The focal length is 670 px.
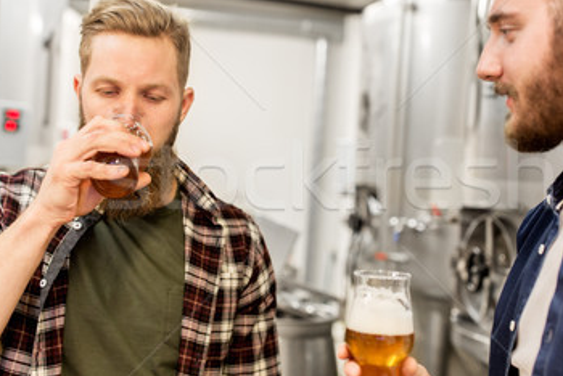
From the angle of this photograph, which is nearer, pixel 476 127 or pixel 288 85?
pixel 476 127

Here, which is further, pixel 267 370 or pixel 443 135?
pixel 443 135

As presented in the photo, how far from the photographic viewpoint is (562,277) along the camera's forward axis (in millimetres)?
904

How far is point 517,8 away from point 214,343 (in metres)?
0.77

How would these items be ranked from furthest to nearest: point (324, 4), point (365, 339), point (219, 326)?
1. point (324, 4)
2. point (219, 326)
3. point (365, 339)

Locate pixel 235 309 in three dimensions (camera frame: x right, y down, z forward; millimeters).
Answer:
(-86, 231, 1295)

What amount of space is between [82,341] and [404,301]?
555mm

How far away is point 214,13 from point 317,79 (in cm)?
199

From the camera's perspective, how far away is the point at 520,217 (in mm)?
2378

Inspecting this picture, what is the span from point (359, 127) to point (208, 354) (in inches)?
130

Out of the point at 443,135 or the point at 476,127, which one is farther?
the point at 443,135

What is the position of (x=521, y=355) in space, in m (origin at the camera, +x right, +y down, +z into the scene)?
(0.36, 0.25, 0.98)

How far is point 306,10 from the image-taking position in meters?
5.22

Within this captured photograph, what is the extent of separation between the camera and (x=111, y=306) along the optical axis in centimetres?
122

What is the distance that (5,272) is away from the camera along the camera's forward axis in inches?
38.7

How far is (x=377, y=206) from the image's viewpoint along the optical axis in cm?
396

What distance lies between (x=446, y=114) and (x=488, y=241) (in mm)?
928

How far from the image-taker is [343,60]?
545cm

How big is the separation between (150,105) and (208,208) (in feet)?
0.73

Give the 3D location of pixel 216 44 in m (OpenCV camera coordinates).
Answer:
(-0.19, -0.42, 1.99)

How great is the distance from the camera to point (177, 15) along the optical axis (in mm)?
1313

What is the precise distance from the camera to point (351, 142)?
4819 mm

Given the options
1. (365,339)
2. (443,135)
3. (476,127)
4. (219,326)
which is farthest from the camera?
(443,135)
